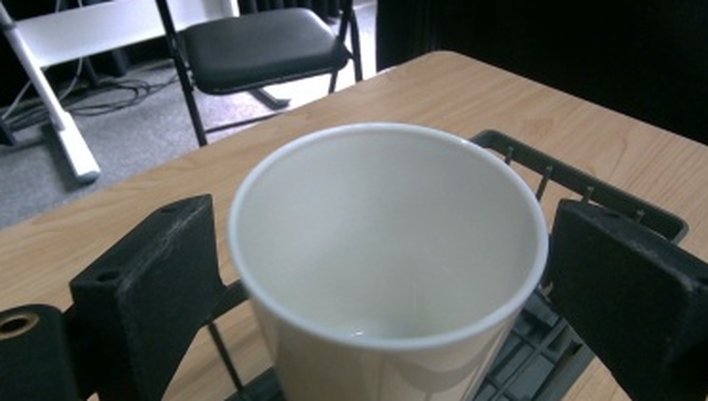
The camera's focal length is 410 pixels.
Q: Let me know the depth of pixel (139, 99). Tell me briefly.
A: 1.740m, roughly.
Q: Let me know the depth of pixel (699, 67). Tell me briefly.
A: 0.983m, roughly.
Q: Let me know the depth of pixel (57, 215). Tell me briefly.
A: 0.313m, roughly.
